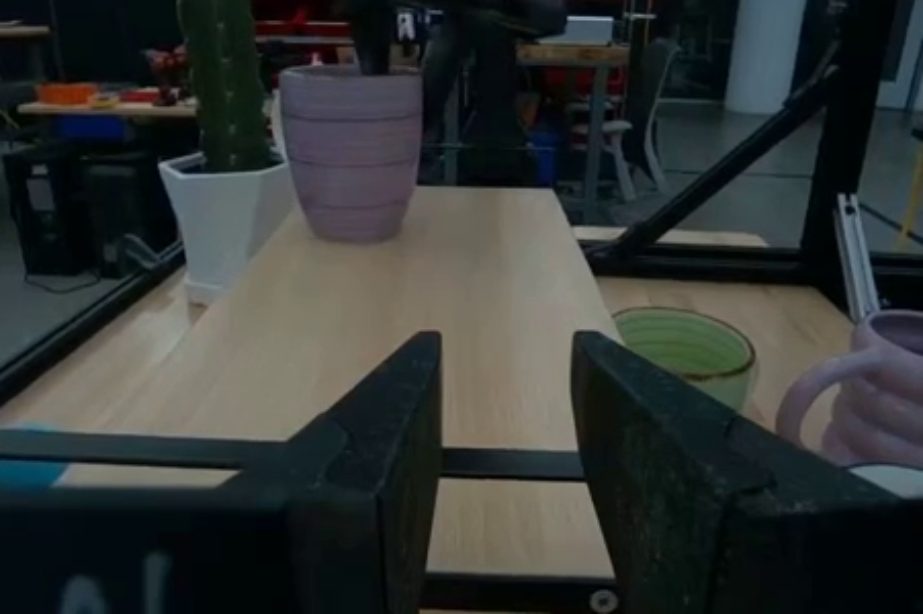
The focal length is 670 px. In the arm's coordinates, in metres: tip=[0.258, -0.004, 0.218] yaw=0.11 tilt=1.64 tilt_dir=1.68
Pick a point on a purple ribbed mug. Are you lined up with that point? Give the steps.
Purple ribbed mug: pixel (350, 148)
Spot straight below the gripper: below the image
Offset right in the image ≈ -0.075 m
Offset up in the image ≈ 0.297 m
Image right, in the arm's axes = (cos(yaw), sin(yaw)) = (cos(0.11), sin(0.11)) = (0.994, 0.110)
Image up, in the arm's axes = (-sin(yaw), cos(yaw)) = (-0.110, 0.994)
Move = offset right × image right + offset up × image up = -0.075 × (0.994, 0.110) + 0.297 × (-0.110, 0.994) = (-0.107, 0.287) m
New position = tip + move = (0.258, -0.004) + (-0.107, 0.287) = (0.151, 0.283) m
Length of the move = √((-0.107)² + 0.287²) = 0.306 m
Lined up (within 0.02 m)? 0.306 ≥ 0.02, so no
